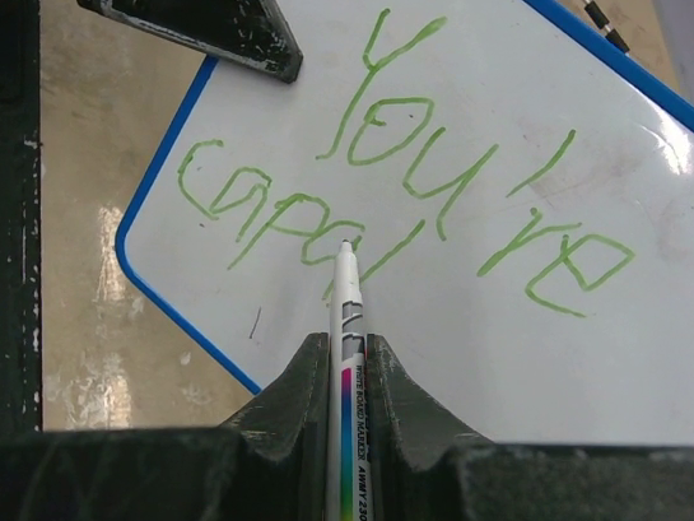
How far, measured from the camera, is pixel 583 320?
0.597ft

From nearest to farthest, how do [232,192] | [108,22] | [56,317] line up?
1. [232,192]
2. [56,317]
3. [108,22]

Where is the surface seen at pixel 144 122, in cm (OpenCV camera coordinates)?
(-18.3, -12.4, 46.0)

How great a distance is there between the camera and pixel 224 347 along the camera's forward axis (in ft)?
0.788

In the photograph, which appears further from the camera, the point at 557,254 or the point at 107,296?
the point at 107,296

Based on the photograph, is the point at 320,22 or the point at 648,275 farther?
the point at 320,22

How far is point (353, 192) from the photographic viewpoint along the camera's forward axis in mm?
208

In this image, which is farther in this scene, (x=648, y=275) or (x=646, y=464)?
(x=648, y=275)

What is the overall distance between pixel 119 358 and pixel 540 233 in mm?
344

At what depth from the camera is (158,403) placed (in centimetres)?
39.5

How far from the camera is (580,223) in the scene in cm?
18.0

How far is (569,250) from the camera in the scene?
182 mm

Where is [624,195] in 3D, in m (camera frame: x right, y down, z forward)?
(0.098, -0.023, 0.175)

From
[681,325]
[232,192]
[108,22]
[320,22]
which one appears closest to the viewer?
[681,325]

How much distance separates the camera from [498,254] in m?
0.191

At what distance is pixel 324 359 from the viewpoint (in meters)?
0.117

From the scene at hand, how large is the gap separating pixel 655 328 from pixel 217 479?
0.610ft

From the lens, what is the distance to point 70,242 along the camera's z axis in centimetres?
41.7

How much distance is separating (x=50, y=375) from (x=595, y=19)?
1.877 feet

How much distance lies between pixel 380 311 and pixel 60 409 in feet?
1.003

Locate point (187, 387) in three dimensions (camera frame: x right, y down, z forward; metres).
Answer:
(-0.129, 0.104, 0.403)

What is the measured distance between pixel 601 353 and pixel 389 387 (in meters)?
0.119

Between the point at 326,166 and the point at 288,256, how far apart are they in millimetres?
43
